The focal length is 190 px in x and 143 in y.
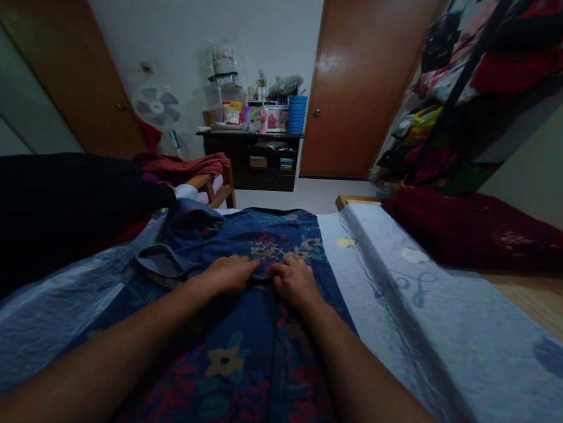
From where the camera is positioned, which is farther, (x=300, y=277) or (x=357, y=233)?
(x=357, y=233)

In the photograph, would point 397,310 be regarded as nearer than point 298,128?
Yes

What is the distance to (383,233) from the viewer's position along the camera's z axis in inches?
20.05

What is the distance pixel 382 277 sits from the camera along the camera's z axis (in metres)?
0.394

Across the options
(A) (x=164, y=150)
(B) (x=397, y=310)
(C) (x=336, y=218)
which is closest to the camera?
(B) (x=397, y=310)

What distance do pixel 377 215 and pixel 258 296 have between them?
1.512ft

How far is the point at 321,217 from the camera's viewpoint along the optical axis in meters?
0.670

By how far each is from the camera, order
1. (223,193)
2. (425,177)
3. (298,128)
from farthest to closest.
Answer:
(298,128), (425,177), (223,193)

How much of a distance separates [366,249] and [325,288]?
17.1cm

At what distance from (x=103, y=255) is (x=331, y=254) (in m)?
0.473

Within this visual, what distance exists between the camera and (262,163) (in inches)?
71.82

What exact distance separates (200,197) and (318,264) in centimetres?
55.6

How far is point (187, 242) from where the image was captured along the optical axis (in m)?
0.459

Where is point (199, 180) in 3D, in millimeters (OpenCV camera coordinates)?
(-319, -159, 706)

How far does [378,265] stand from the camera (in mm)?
414

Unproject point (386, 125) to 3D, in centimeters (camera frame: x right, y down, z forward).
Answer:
(111.7, -123.2, 204.8)

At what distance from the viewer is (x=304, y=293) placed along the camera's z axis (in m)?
0.315

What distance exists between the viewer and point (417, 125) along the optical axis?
138.6 centimetres

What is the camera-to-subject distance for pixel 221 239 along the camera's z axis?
49.9 cm

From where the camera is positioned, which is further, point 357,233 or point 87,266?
point 357,233

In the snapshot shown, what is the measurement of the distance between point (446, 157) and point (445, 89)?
54.5cm

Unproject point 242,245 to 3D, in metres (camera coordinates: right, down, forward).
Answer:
(-0.100, 0.115, 0.475)

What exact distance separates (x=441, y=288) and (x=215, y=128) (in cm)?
180.0
